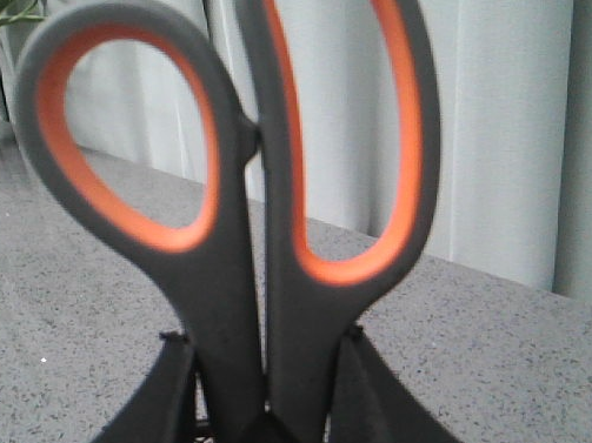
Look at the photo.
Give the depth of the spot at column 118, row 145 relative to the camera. 30.5 inches
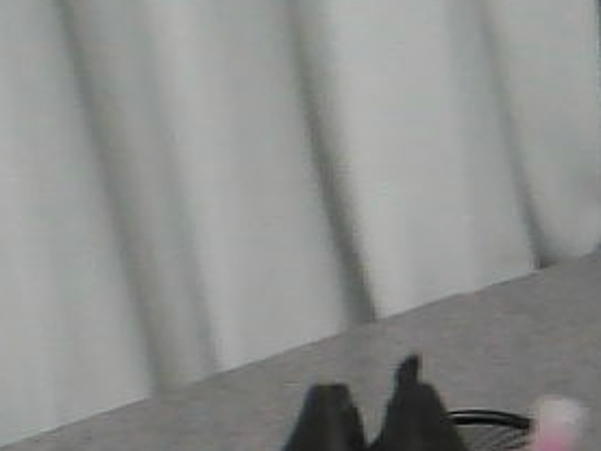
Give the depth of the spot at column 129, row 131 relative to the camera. 26.8 inches
